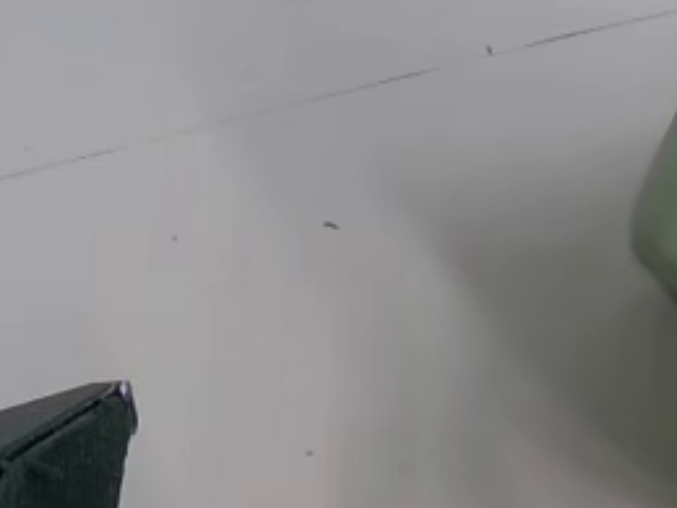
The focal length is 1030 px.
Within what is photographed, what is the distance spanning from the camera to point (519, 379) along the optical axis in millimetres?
245

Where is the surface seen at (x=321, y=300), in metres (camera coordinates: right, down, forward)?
(-0.004, 0.012, 0.257)

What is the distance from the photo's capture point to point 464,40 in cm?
36.5

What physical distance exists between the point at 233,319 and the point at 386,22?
160 mm

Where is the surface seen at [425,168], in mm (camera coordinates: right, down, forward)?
(27, -25, 306)

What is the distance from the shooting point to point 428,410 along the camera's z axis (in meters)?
0.234

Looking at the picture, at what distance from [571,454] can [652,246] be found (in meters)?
0.057

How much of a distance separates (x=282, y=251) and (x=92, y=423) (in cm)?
17.8

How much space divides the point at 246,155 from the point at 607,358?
0.117 metres

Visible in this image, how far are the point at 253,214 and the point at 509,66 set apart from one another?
12.4cm

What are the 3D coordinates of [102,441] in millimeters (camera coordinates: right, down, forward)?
(-22, 18, 95)

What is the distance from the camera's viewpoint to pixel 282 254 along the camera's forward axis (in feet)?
0.880

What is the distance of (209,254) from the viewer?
26.4cm

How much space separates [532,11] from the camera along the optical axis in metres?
0.386

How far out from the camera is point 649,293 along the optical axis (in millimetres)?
276

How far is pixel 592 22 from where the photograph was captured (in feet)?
1.270

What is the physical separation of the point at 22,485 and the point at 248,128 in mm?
239

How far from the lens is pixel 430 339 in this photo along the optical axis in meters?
0.252
